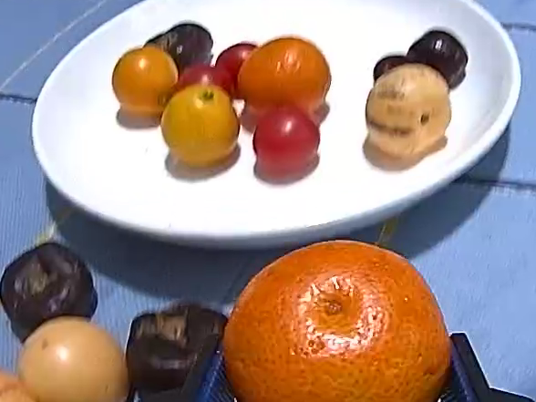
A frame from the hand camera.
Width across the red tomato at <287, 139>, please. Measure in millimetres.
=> 29
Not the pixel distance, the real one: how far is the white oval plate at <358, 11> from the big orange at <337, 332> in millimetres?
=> 297
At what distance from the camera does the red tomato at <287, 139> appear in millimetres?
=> 242
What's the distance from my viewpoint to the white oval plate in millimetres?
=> 354
